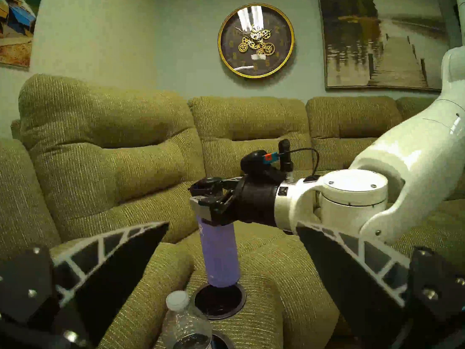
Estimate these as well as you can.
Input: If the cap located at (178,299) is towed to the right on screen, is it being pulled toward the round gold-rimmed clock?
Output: yes
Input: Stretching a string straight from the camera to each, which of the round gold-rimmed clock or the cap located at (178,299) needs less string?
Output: the cap
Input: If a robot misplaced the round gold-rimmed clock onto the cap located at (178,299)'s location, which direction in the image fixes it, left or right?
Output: right
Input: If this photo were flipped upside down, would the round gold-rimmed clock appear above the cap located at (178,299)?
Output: no
